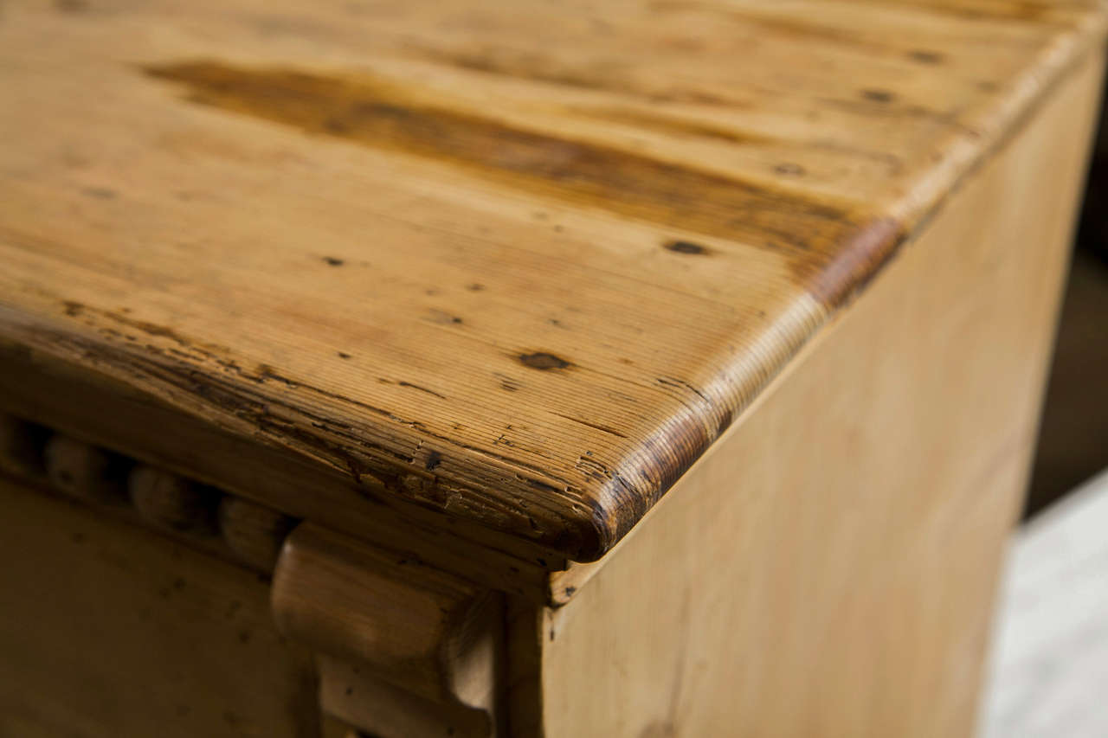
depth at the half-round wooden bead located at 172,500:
0.40 m
